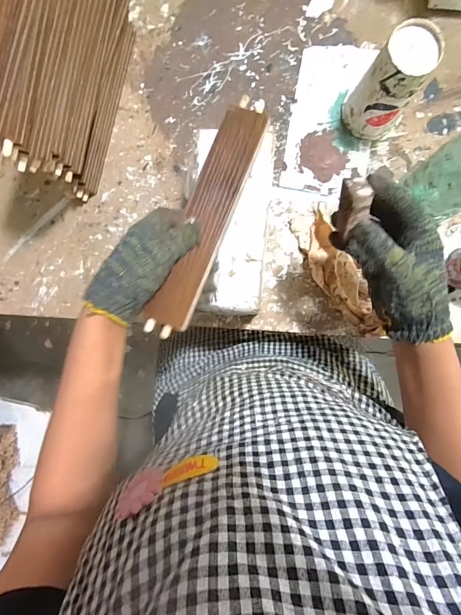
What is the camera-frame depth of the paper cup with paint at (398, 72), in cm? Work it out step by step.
Edge pixels: (432, 21), (353, 136)
True size across the line of sight: about 18.3 cm
Size in pixels = sqrt((432 - 353)^2 + (136 - 21)^2) = 140 px
Focal length: about 330 px
Depth = focal length * true size / size in pixels = 330 * 18.3 / 140 = 43.1 cm
